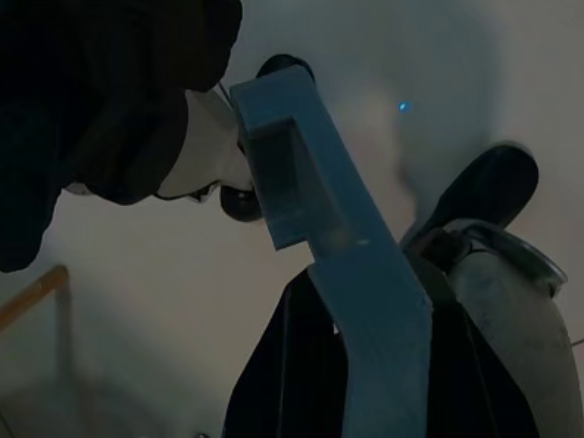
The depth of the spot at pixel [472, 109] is 62.0 cm.
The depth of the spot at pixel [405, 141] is 64.4 cm.
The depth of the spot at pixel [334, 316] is 8.0 cm.
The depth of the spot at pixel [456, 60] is 61.7 cm.
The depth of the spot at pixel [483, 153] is 61.7 cm.
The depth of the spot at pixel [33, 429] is 90.6 cm.
